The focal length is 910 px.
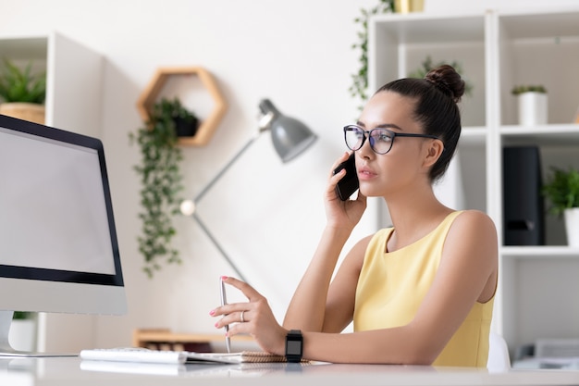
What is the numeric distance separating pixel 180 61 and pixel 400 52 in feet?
2.99

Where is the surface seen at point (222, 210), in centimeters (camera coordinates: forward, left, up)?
(364, 27, -7)

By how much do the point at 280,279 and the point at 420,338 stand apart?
2.15m

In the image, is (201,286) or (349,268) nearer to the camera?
(349,268)

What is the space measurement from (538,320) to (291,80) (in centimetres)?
130

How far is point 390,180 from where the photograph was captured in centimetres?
164

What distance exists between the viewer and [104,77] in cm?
380

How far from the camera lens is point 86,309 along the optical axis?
176 cm

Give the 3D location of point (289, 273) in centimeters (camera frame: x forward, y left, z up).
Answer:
(354, 0, -31)

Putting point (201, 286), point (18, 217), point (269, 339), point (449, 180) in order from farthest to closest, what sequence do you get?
point (201, 286)
point (449, 180)
point (18, 217)
point (269, 339)

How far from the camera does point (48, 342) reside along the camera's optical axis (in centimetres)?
334

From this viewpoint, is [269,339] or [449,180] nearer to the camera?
[269,339]

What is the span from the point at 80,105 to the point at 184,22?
0.54m

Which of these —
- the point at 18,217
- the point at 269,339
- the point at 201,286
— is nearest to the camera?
the point at 269,339

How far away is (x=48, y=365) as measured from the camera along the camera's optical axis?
1.22 metres

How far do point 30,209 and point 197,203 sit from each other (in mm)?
1977

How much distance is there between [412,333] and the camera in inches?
55.6

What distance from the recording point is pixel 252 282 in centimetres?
356

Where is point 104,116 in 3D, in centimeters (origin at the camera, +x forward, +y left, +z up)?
(379, 77, 32)

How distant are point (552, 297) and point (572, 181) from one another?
1.56 ft

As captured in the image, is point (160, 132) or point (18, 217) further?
point (160, 132)

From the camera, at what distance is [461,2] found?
3432 millimetres

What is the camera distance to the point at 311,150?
3555 millimetres
